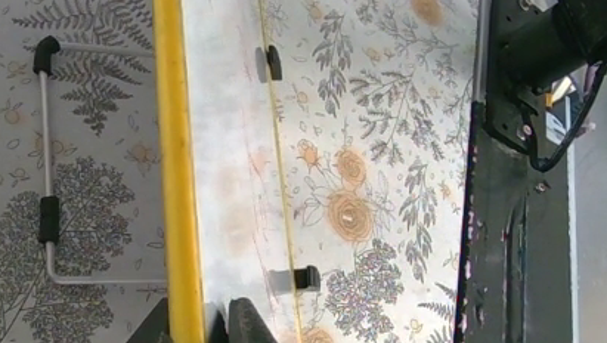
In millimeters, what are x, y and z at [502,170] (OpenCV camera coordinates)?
(174, 1, 596)

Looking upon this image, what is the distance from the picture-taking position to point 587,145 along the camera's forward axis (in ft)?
2.283

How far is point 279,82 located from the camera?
1.598 ft

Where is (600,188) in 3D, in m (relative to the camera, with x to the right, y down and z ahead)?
(0.291, 0.019, 0.678)

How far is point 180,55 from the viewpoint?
133 mm

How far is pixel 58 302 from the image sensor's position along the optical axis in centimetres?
32.6

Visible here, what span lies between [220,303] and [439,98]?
1.586ft

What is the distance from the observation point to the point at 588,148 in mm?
693

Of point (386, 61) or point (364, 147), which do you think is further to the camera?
point (386, 61)

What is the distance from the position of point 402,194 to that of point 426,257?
5.3 centimetres

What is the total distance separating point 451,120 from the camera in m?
0.588

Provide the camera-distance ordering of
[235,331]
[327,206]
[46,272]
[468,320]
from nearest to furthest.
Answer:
[235,331] < [46,272] < [327,206] < [468,320]

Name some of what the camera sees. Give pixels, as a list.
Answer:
- wire stand (50, 185)

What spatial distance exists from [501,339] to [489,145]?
178mm

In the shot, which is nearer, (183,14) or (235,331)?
(235,331)

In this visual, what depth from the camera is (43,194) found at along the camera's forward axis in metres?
0.346

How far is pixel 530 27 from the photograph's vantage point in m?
0.638

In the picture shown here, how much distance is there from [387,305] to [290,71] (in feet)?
0.620
